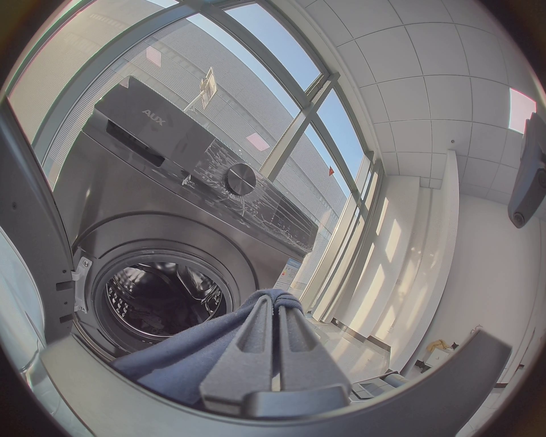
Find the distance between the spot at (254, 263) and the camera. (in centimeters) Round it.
about 33 centimeters
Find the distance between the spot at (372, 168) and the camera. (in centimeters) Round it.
about 228 centimeters
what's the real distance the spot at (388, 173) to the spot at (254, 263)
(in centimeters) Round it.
about 323 centimeters
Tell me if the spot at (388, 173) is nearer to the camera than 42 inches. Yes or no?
no
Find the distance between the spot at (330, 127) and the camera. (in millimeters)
about 1529 millimeters
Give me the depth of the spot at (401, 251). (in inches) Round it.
about 72 inches
